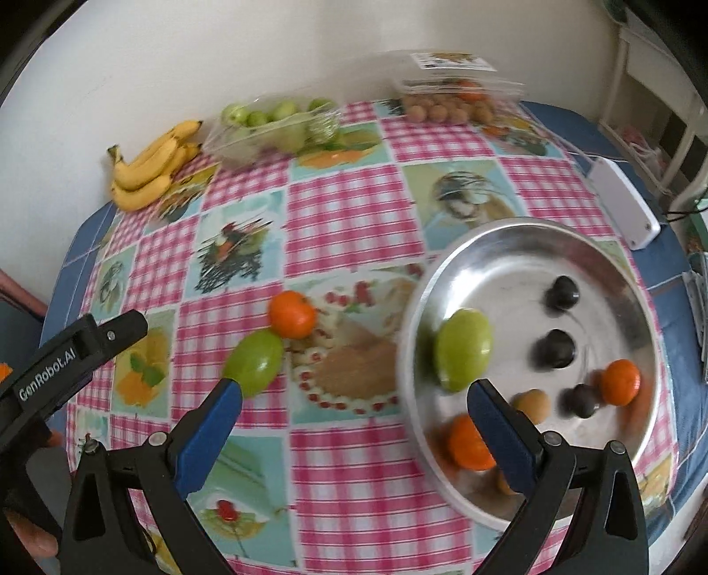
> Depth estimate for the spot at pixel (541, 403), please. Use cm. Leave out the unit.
13.6
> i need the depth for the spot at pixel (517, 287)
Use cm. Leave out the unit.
19.0
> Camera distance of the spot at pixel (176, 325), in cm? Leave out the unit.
23.1
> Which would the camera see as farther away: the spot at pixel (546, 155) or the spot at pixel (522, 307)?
spot at pixel (546, 155)
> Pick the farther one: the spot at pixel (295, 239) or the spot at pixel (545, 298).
spot at pixel (295, 239)
